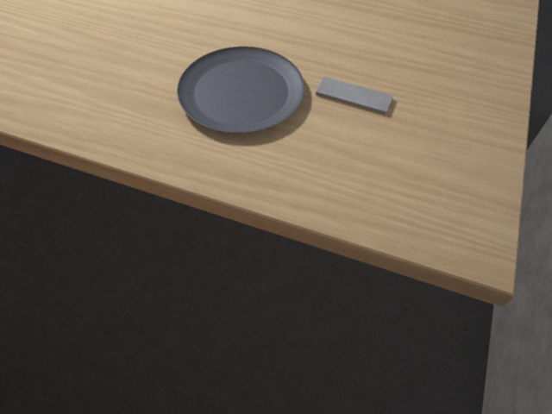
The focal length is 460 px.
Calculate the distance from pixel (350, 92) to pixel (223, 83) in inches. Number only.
6.5

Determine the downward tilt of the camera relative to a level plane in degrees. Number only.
56

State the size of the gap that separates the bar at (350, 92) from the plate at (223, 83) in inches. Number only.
0.6

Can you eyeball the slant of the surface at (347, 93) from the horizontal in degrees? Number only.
0

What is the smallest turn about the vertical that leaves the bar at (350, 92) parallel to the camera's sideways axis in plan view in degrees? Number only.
23

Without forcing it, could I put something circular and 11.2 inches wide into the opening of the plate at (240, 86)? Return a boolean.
false

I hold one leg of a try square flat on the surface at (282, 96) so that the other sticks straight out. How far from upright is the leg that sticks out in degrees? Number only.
0

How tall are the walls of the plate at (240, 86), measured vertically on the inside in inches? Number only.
0.3

